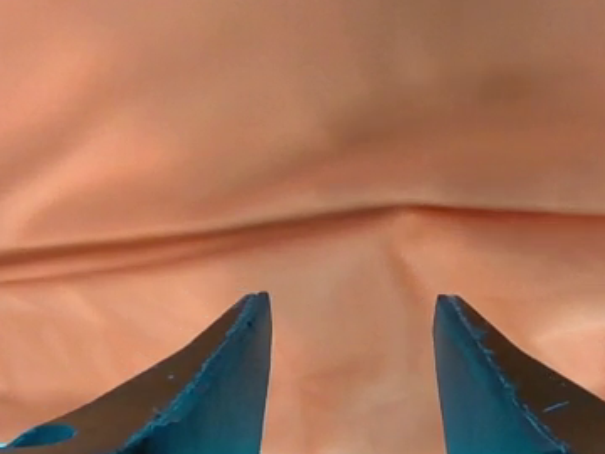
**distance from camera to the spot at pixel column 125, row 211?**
Roughly 23 centimeters.

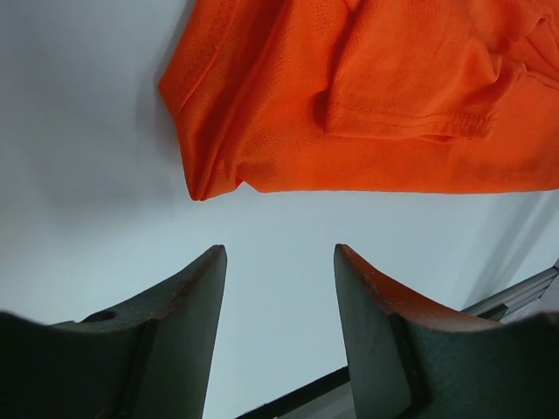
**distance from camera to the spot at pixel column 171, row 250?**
Roughly 18 centimeters.

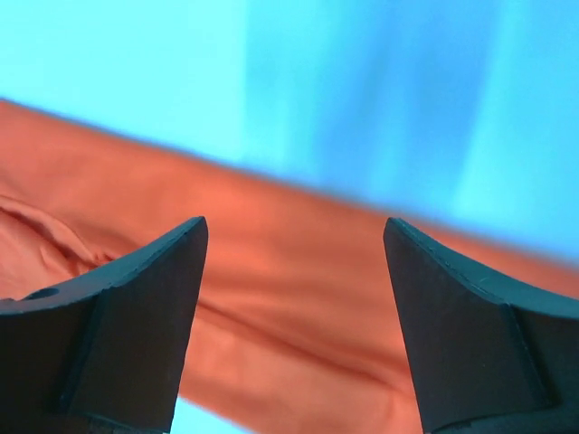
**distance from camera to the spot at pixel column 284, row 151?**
Roughly 24 centimeters.

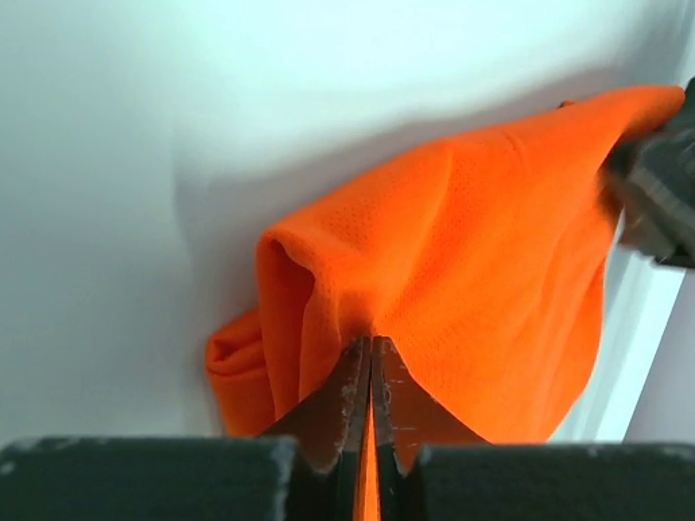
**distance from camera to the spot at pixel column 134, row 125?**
Roughly 9 centimeters.

